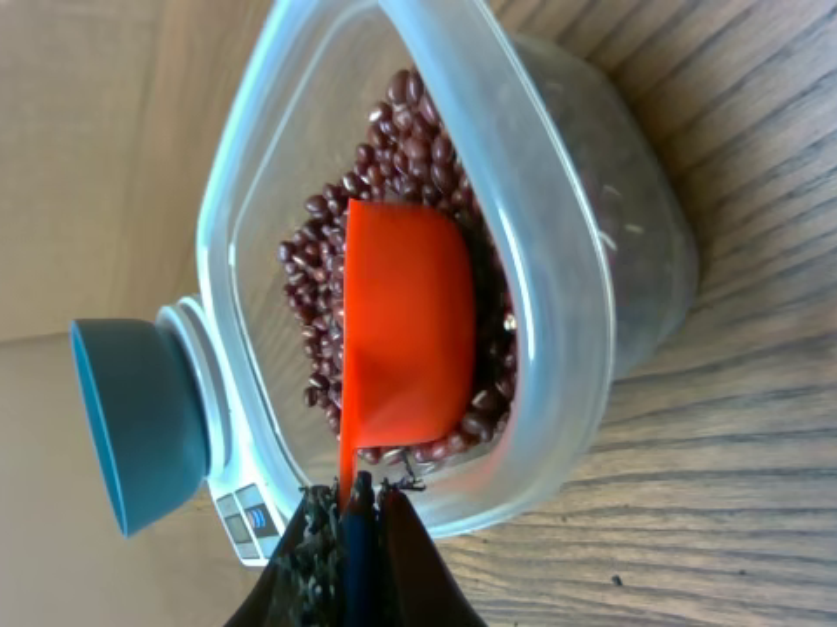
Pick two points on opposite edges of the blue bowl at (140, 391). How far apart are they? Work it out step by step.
True size: about 14.0 cm
Edge pixels: (122, 319), (168, 512)
Size in pixels = sqrt((168 - 122)^2 + (512 - 319)^2) = 198 px
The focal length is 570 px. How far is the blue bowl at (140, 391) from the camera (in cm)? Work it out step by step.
Depth = focal length * true size / size in pixels = 570 * 14.0 / 198 = 40.3 cm
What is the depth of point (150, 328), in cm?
41.5
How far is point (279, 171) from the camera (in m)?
0.173
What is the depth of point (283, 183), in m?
0.180
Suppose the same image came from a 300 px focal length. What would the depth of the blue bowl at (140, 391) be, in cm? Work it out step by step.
Depth = focal length * true size / size in pixels = 300 * 14.0 / 198 = 21.2 cm
